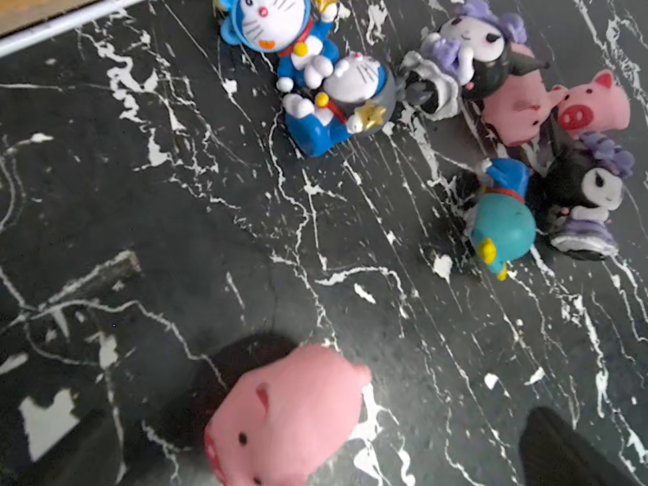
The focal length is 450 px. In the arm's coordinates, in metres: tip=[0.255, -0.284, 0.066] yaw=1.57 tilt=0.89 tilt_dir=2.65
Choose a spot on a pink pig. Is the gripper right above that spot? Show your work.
Pink pig: at (286, 418)
Going straight down, the gripper lands at: (266, 409)
Gap right in the image ≈ 0.005 m
Gap up in the image ≈ -0.003 m
Image right, in the arm's axes = (cos(yaw), sin(yaw)) = (cos(1.57), sin(1.57)) = (0.001, 1.000)
Image up, in the arm's axes = (-sin(yaw), cos(yaw)) = (-1.000, 0.001)
Move = gap right × image right + gap up × image up = 0.005 × (0.001, 1.000) + (-0.003) × (-1.000, 0.001) = (0.003, 0.005) m
New position = tip + move = (0.255, -0.284) + (0.003, 0.005) = (0.258, -0.279) m
Length of the move = √(0.003² + 0.005²) = 0.006 m
Lined up (within 0.02 m)? 0.006 < 0.02, so yes
